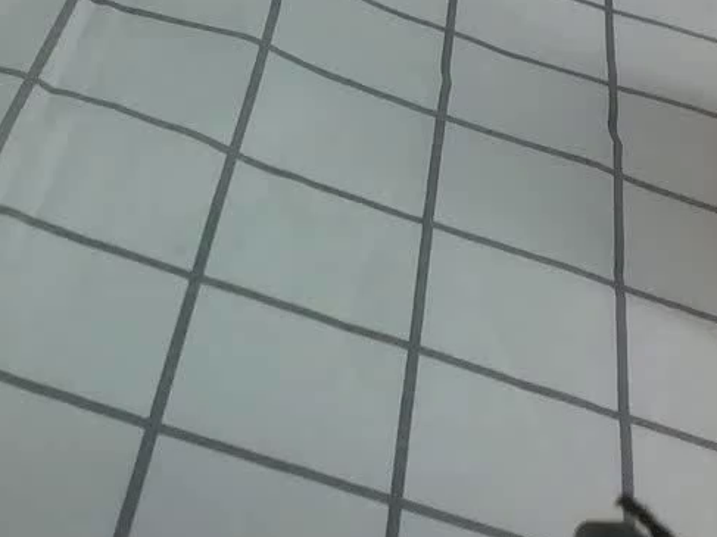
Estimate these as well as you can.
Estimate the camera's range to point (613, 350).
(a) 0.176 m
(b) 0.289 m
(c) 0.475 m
b
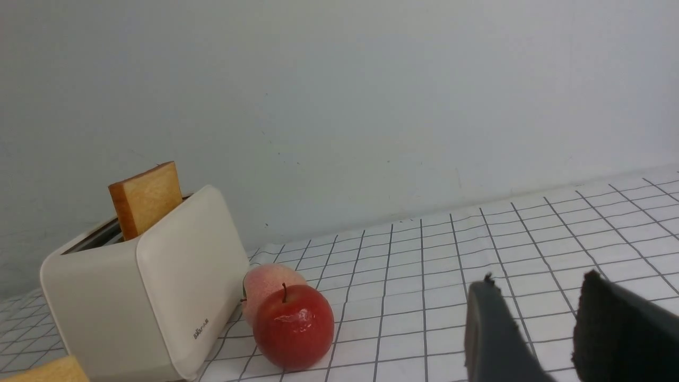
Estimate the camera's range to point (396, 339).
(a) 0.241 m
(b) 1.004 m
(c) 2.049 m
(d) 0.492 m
d
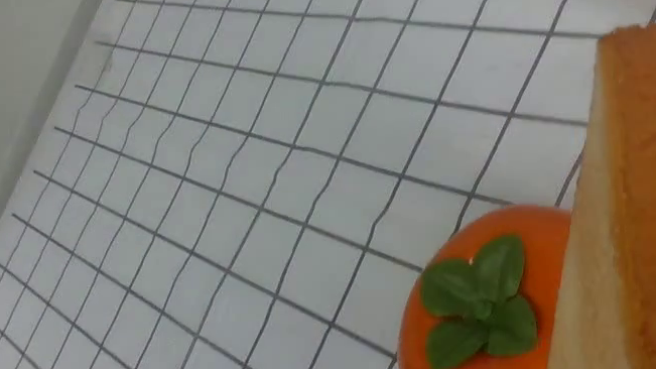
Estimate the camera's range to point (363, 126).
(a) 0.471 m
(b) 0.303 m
a
